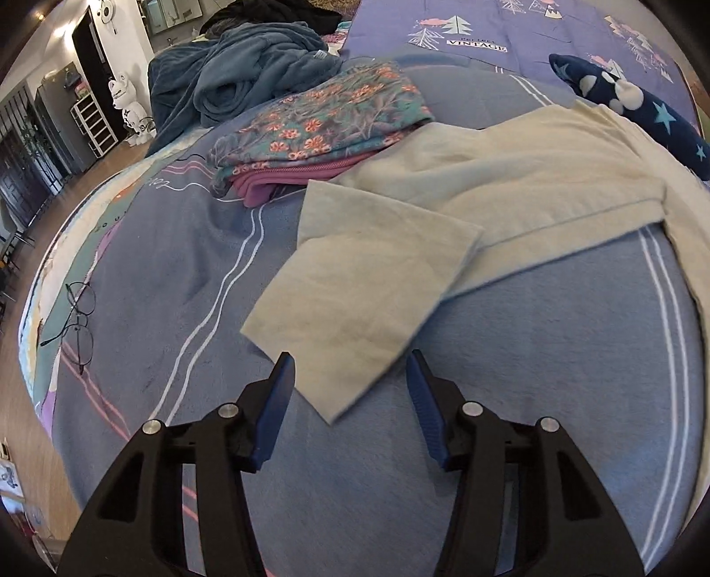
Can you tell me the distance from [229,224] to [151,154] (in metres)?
0.550

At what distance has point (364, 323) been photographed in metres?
0.129

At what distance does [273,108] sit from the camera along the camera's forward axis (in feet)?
1.041

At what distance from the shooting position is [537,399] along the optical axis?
0.078 metres

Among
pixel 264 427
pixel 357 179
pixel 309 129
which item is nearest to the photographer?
pixel 264 427

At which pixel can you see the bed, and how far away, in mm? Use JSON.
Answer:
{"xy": [533, 355], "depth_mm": 88}

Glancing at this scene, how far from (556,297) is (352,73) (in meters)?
0.371

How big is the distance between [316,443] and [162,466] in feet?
0.239

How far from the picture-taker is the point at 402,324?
0.401 feet

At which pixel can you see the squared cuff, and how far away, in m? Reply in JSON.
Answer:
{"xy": [351, 320], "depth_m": 0.133}

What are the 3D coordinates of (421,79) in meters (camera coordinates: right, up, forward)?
(0.110, 0.333, 0.331)

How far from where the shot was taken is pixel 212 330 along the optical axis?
19.2 centimetres

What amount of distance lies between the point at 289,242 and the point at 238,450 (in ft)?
0.582

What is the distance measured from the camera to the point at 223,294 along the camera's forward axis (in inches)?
8.38

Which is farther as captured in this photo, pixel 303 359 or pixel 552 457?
pixel 303 359

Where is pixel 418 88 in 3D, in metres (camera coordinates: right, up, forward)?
(0.099, 0.299, 0.319)

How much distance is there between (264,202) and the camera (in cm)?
25.3

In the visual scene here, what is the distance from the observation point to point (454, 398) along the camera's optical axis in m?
0.081

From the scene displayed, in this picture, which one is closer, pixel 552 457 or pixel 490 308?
pixel 552 457
